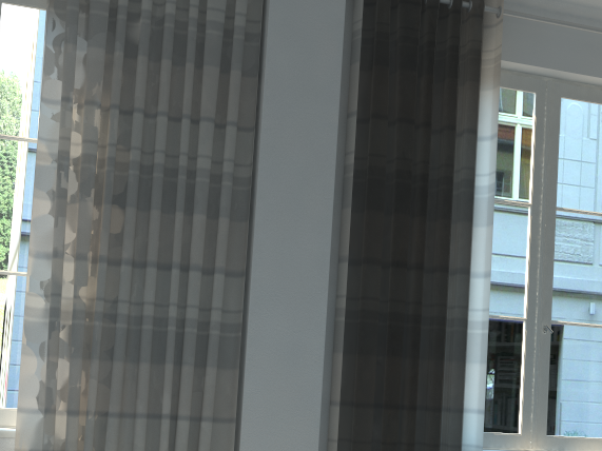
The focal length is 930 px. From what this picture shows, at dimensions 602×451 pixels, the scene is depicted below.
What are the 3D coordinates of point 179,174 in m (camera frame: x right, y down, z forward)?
(-0.54, -0.23, 4.20)

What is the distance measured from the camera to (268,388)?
13.7 feet

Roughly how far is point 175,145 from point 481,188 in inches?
61.6

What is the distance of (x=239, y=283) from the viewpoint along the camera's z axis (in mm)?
4255

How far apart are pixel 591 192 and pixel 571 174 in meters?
0.15

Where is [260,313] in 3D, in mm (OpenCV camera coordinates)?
(-182, 399, 4211)

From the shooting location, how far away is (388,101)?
4.55m

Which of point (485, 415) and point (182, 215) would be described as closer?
point (182, 215)

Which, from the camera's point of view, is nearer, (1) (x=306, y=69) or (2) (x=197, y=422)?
(2) (x=197, y=422)

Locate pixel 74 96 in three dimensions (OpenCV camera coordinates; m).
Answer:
(-1.00, -0.57, 4.16)

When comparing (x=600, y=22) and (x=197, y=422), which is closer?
(x=197, y=422)

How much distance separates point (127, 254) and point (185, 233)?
0.29 m

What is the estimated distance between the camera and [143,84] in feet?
13.8

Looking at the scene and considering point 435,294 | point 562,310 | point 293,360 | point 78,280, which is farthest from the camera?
point 562,310

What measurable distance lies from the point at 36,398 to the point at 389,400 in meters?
1.61

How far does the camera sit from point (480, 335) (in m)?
4.63

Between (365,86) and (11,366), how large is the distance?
213 centimetres

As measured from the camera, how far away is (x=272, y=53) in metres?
4.40

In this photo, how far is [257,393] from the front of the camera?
4157 mm

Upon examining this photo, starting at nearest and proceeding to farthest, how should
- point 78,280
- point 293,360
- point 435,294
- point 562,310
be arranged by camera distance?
point 78,280
point 293,360
point 435,294
point 562,310

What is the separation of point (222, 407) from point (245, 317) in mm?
419

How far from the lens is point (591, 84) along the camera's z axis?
5.24m

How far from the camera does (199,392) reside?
13.6 feet
